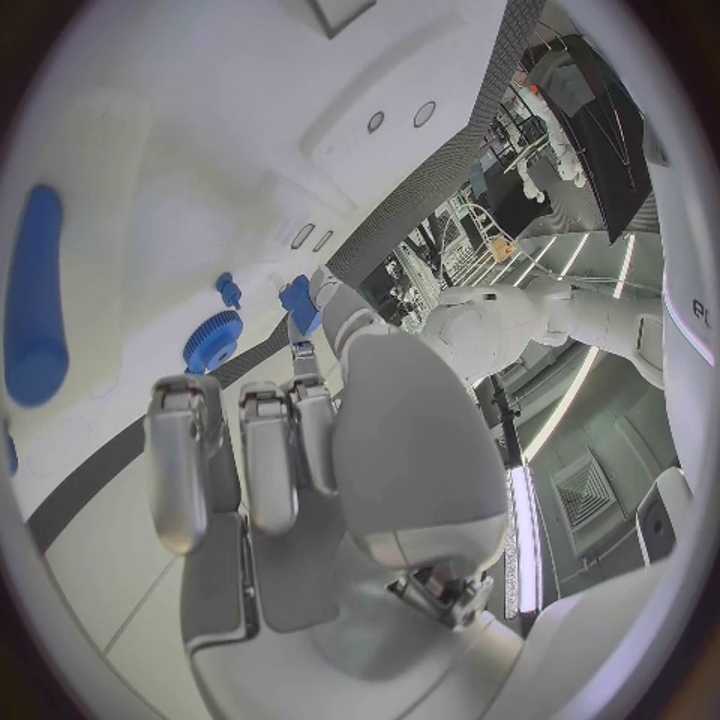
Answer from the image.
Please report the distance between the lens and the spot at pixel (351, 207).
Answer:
About 17.3 cm from the camera.
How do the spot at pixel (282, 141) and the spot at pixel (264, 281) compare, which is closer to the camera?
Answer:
The spot at pixel (282, 141) is the nearer one.
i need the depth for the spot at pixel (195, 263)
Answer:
9.0 cm, roughly.
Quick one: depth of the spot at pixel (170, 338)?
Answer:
Depth: 11.3 cm.
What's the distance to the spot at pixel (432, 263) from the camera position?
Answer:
69.3 cm.
